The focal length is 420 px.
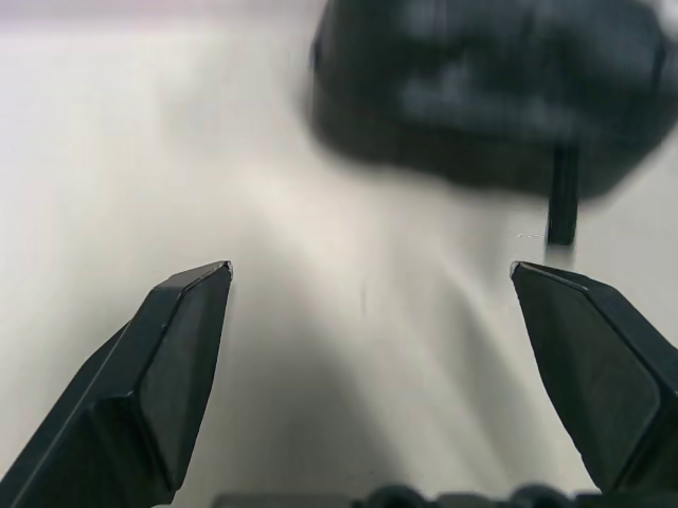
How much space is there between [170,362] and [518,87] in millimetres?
128

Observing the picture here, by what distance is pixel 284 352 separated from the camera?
0.357 feet

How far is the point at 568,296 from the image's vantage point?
0.080 m

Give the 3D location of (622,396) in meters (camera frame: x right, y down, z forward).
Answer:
(0.045, 0.022, 0.064)

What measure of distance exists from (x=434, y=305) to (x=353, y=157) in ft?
0.228

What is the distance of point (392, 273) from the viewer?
134 mm

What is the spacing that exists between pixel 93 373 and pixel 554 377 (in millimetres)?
83

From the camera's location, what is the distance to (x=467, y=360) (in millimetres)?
118

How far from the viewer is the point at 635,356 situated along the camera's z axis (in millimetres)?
63

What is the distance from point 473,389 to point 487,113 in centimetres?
8.5

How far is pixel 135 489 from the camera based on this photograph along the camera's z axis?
63 millimetres

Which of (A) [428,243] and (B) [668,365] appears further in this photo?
(A) [428,243]

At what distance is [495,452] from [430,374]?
24mm

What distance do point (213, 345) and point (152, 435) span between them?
2.6 cm

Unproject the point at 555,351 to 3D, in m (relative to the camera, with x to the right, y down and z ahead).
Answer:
(0.044, 0.019, 0.083)

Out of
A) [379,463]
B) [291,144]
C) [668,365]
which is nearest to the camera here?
[668,365]

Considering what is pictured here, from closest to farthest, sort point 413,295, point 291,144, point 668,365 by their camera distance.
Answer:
point 668,365 → point 413,295 → point 291,144

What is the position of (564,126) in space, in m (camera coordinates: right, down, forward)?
(0.074, -0.042, 0.135)

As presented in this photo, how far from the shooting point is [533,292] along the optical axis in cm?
9.3

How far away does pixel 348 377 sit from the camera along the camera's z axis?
10.9 centimetres

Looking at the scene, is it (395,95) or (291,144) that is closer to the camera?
(395,95)

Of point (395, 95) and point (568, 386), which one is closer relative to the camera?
point (568, 386)

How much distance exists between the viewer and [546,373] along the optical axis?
0.087 metres
